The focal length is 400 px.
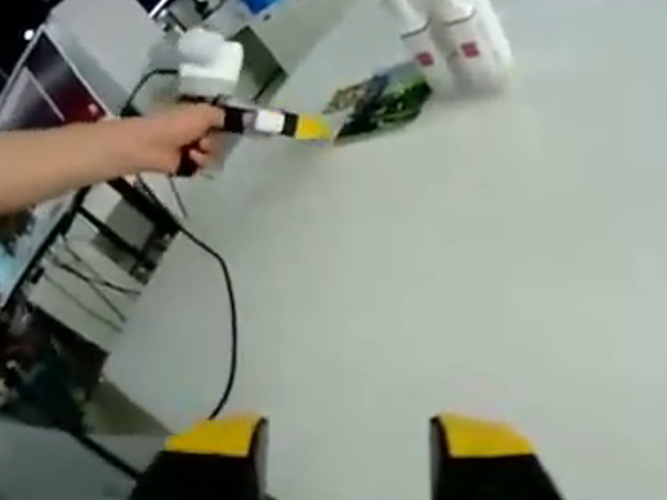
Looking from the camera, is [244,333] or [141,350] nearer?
[244,333]

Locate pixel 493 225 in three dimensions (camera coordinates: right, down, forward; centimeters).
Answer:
(10.5, -1.6, 24.7)

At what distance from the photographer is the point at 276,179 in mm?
483

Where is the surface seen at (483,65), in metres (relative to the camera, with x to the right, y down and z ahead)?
(0.134, -0.165, 0.312)

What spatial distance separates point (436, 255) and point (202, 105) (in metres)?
0.284

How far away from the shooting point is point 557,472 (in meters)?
0.138

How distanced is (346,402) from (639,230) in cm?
20.2

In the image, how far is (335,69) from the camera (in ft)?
2.066

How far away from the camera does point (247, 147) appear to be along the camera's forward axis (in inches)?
24.65

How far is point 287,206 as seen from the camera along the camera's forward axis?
0.424m

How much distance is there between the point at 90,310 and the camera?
5.262ft

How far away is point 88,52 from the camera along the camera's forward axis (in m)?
3.383

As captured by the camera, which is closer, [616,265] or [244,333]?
[616,265]

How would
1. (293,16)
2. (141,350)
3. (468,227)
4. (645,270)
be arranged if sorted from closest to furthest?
1. (645,270)
2. (468,227)
3. (141,350)
4. (293,16)

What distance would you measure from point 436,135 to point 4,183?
16.27 inches

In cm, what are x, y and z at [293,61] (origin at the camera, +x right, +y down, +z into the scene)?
(-32.1, -148.2, 288.7)

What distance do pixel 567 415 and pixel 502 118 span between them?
246mm

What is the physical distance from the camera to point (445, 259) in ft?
0.836

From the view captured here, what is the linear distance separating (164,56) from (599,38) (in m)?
4.207

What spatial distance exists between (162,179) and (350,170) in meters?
1.823

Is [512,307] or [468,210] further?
[468,210]

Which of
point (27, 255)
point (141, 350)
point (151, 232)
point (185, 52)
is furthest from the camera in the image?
point (151, 232)

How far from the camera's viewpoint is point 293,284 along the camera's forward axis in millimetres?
335
